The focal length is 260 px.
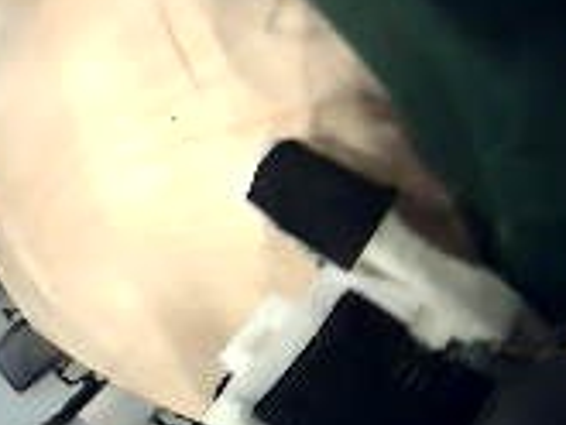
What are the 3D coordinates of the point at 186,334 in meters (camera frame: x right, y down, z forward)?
(-0.050, 0.069, 0.131)

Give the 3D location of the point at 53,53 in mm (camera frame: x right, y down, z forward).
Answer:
(-98, -72, 72)

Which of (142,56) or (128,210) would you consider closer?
(142,56)

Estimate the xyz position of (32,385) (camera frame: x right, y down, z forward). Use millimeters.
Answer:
(-1765, 1413, 1132)

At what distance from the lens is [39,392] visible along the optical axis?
3.776 feet

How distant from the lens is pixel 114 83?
7.3 cm

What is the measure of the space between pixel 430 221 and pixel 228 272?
0.07 meters

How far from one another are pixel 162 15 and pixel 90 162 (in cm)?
7.3

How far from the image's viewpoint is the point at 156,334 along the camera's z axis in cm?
14.6

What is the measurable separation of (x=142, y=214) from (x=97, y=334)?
194mm

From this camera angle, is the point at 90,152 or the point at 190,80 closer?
the point at 190,80

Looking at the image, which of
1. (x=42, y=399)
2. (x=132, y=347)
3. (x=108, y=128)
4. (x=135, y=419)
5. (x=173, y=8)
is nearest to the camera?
(x=173, y=8)

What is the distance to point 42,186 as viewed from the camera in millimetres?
117

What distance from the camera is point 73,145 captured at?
0.302 feet

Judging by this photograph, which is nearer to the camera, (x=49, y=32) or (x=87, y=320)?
(x=49, y=32)

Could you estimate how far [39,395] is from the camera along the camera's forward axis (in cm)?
112.9

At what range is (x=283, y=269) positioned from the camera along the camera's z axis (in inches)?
3.52

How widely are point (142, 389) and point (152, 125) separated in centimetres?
30.0

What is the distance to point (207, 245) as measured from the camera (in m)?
0.09

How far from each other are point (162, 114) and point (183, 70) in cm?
1.7

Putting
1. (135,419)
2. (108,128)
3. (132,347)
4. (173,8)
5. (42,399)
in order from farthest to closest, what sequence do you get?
1. (42,399)
2. (135,419)
3. (132,347)
4. (108,128)
5. (173,8)

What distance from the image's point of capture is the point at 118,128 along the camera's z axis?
3.20 inches

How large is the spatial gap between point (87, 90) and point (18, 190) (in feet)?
0.46
